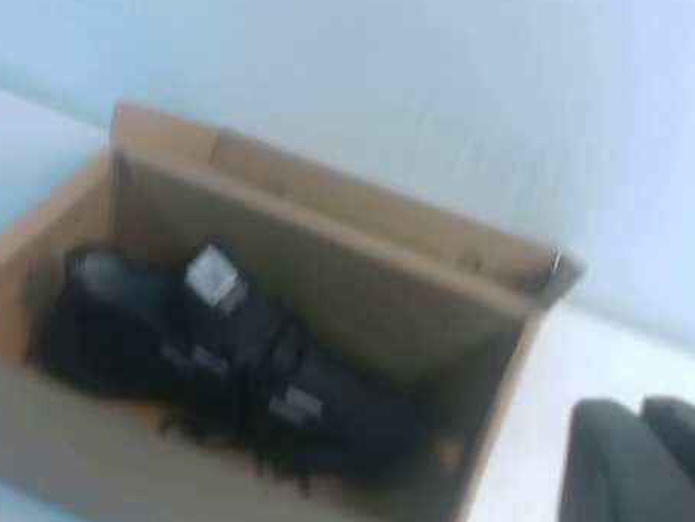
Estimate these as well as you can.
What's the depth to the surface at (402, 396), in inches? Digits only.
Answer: 24.2
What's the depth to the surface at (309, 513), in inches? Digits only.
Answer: 17.5
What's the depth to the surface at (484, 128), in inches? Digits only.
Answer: 29.8
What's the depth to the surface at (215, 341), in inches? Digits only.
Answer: 22.9
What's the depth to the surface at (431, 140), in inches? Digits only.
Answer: 30.7
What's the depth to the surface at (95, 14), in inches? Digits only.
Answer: 32.5
